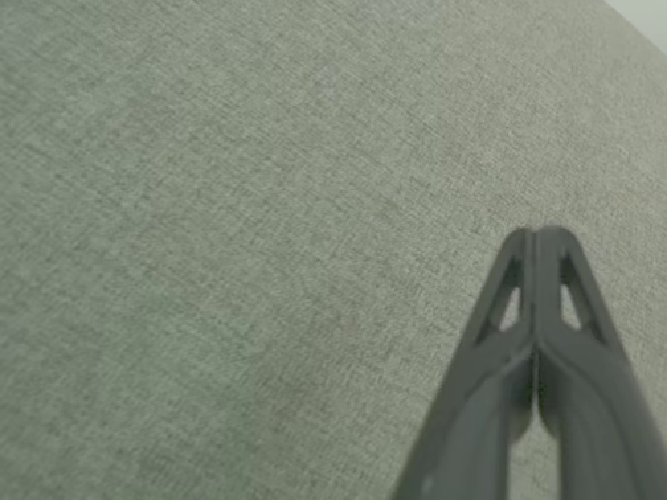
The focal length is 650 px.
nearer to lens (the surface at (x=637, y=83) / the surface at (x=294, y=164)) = surface at (x=294, y=164)
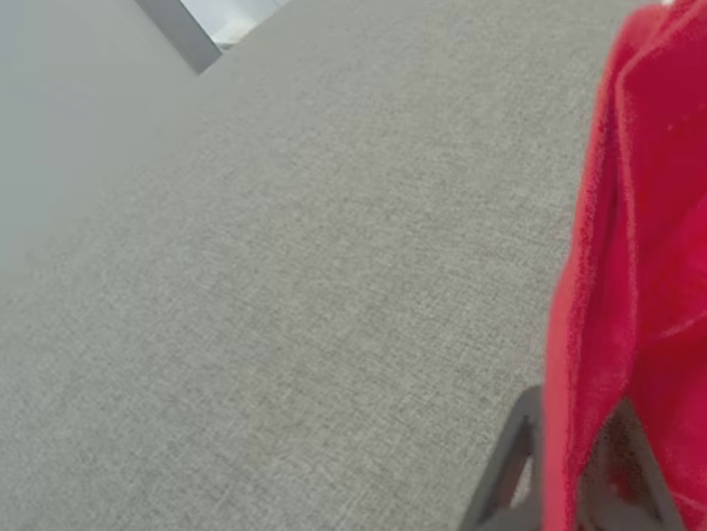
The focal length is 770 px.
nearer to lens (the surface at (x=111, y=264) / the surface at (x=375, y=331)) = surface at (x=375, y=331)
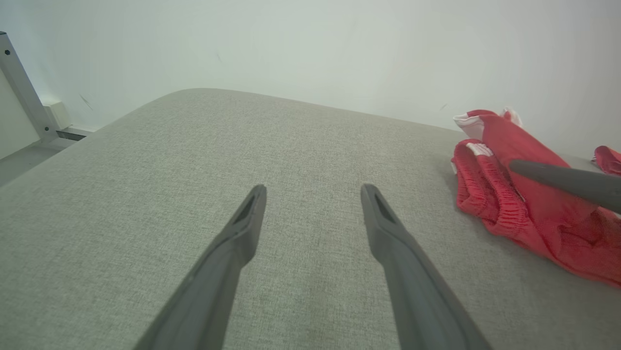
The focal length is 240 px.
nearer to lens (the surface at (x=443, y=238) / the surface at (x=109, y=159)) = surface at (x=443, y=238)
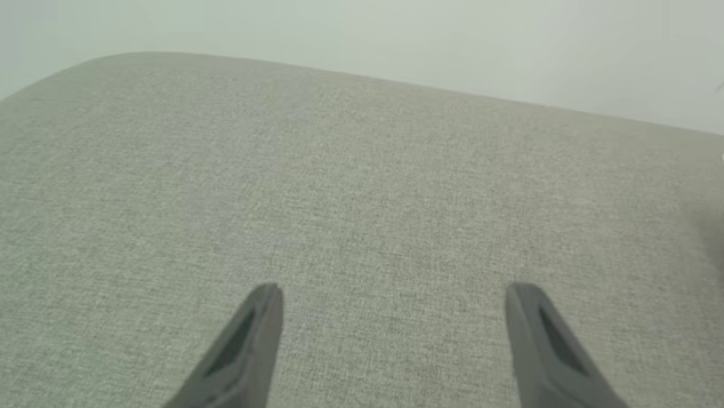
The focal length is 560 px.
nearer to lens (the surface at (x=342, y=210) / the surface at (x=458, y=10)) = surface at (x=342, y=210)
